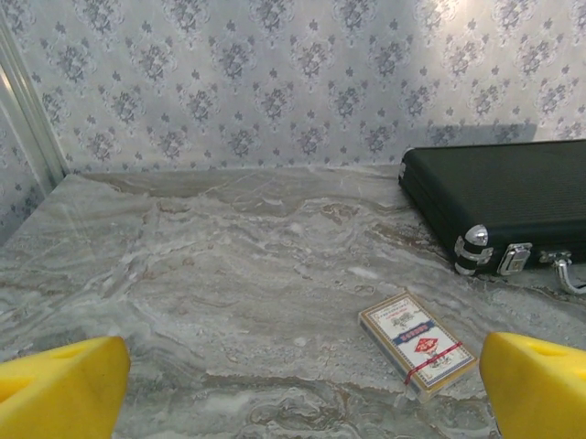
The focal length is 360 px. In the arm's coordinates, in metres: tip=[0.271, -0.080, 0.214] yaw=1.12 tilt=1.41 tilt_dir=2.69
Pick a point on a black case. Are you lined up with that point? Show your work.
Black case: at (513, 206)
Spot straight below the gripper: below the image
Gap right in the image ≈ 0.234 m
Gap up in the image ≈ 0.278 m
Image right, in the arm's axes = (cos(yaw), sin(yaw)) = (cos(1.12), sin(1.12)) = (0.436, 0.900)
Image up, in the arm's axes = (-sin(yaw), cos(yaw)) = (-0.900, 0.436)
Move = gap right * image right + gap up * image up = 0.234 * (0.436, 0.900) + 0.278 * (-0.900, 0.436) = (-0.148, 0.332) m
New position = tip + move = (0.271, -0.080) + (-0.148, 0.332) = (0.123, 0.252) m
Length of the move = sqrt((-0.148)^2 + 0.332^2) = 0.363 m
Lined up (within 0.02 m)? 0.363 >= 0.02, so no
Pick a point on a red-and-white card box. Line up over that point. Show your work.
Red-and-white card box: at (418, 344)
Spot straight below the gripper: below the image
Gap right in the image ≈ 0.103 m
Gap up in the image ≈ 0.136 m
Image right, in the arm's axes = (cos(yaw), sin(yaw)) = (cos(1.12), sin(1.12)) = (0.436, 0.900)
Image up, in the arm's axes = (-sin(yaw), cos(yaw)) = (-0.900, 0.436)
Move = gap right * image right + gap up * image up = 0.103 * (0.436, 0.900) + 0.136 * (-0.900, 0.436) = (-0.077, 0.152) m
New position = tip + move = (0.271, -0.080) + (-0.077, 0.152) = (0.194, 0.072) m
Length of the move = sqrt((-0.077)^2 + 0.152^2) = 0.170 m
Lined up to begin with (within 0.02 m)? 0.170 >= 0.02, so no
